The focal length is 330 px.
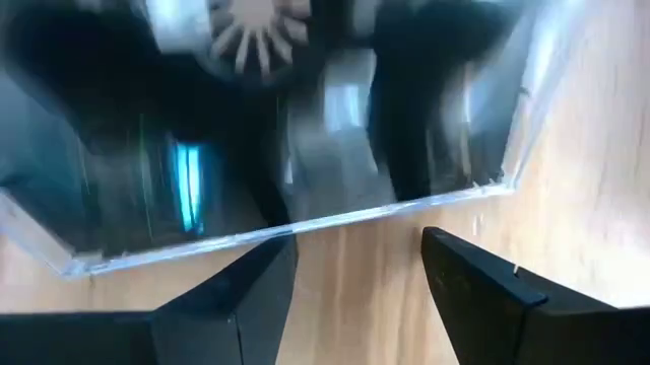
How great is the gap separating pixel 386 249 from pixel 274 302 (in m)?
0.047

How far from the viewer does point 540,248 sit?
11.5cm

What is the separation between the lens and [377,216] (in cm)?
11.4

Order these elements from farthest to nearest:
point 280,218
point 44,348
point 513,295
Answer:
point 280,218 > point 513,295 > point 44,348

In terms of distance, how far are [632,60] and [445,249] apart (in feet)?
0.383

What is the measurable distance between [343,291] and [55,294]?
9.6 cm

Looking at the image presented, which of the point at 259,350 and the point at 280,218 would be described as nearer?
the point at 259,350

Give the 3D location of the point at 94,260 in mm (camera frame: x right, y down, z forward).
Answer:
(-76, 25, 106)

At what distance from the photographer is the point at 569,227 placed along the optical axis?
0.117 m

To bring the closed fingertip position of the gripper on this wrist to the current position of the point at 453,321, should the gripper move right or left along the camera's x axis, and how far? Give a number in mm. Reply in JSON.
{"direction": "right", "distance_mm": 22}

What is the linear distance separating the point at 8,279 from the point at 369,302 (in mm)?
121

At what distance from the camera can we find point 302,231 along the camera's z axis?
0.368ft

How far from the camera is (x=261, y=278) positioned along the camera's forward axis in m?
0.072

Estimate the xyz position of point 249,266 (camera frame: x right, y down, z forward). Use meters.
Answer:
(-0.019, 0.019, 0.077)

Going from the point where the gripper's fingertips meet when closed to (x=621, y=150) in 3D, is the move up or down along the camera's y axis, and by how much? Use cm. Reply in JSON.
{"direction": "up", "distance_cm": 3.1}

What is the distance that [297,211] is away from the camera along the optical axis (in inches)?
4.18

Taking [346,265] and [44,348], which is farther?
[346,265]

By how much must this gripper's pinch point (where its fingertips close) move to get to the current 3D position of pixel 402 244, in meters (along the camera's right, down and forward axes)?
(0.015, 0.003, 0.005)

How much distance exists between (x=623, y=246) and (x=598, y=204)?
0.017m

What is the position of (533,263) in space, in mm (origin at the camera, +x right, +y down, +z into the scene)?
(72, 28, 115)

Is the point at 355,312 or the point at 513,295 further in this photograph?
the point at 355,312

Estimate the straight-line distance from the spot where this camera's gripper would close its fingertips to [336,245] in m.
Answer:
0.009

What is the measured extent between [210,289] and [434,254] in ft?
0.200

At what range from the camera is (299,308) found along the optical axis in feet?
0.363

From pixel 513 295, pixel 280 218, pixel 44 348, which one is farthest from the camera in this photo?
pixel 280 218

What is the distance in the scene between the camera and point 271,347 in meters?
0.080

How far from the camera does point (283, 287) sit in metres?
0.090
